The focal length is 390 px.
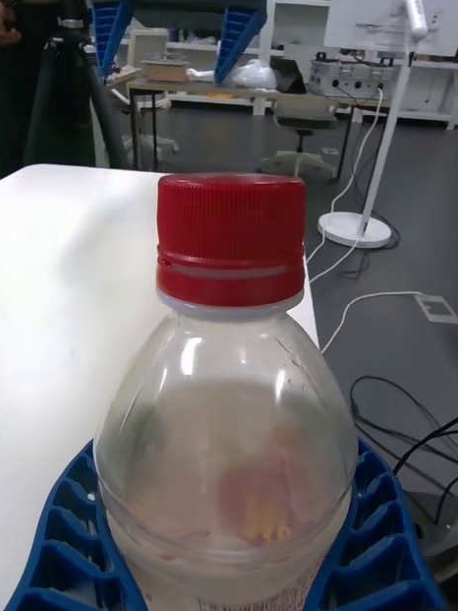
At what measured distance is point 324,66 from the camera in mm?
2263

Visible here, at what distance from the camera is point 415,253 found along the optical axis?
2.270m

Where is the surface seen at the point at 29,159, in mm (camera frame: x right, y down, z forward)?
(-656, -479, 1262)

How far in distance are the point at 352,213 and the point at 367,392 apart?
5.132ft

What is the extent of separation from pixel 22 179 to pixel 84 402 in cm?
64.7

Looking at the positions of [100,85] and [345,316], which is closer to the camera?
[100,85]

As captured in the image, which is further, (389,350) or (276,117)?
(276,117)

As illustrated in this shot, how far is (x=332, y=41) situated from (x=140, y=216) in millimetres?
1949

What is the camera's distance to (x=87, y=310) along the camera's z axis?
0.444 m

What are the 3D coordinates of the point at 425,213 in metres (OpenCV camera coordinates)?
(1.420, -0.670, 2.783)

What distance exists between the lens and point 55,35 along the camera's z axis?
1.112 metres

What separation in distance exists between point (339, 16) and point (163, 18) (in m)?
2.043

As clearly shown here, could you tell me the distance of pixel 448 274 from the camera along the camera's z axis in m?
2.073

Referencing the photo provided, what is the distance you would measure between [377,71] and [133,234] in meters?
2.324

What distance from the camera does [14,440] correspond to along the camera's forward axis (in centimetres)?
29.9

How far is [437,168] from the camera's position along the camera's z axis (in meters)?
3.742

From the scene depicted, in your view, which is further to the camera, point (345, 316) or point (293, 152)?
point (293, 152)

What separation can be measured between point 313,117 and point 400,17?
1.073 metres

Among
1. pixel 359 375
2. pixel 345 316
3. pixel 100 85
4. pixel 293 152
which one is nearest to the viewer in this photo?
pixel 100 85

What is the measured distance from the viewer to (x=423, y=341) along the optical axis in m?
1.607

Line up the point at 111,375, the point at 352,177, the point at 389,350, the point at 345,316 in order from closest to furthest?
the point at 111,375 < the point at 389,350 < the point at 345,316 < the point at 352,177

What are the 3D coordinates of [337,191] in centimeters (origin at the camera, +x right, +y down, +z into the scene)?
(87.9, -92.4, 312.2)

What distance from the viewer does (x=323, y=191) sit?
311.3cm
